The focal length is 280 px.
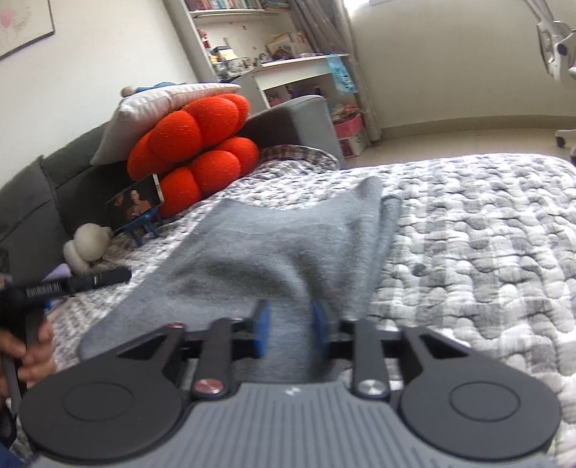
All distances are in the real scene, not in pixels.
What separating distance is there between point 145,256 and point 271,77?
1.102 m

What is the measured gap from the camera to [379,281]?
17.5 centimetres

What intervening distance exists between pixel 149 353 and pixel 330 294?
11.3 cm

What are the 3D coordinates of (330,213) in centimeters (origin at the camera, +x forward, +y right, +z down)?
(23.5, 3.6, -1.8)

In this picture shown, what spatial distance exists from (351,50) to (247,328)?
211.8 centimetres

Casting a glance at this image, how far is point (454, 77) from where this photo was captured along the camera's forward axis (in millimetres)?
1416

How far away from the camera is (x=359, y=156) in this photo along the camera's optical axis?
186.2 centimetres

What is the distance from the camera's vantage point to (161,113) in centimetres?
59.0

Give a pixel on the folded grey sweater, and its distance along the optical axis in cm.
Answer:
[274, 253], 20.8 cm

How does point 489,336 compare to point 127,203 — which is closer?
point 489,336

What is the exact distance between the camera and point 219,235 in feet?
0.881

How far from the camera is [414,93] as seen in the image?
1666 millimetres

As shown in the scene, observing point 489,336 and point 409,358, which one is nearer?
point 409,358

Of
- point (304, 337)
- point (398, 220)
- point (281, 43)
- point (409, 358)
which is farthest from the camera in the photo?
point (281, 43)

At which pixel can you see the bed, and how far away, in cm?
(476, 246), 16.1 cm

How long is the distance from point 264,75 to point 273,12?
99.5cm

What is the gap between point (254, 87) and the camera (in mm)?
1162

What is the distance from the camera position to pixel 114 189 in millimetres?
760

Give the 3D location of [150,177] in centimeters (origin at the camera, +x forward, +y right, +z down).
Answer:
(53.2, -29.3, -12.2)
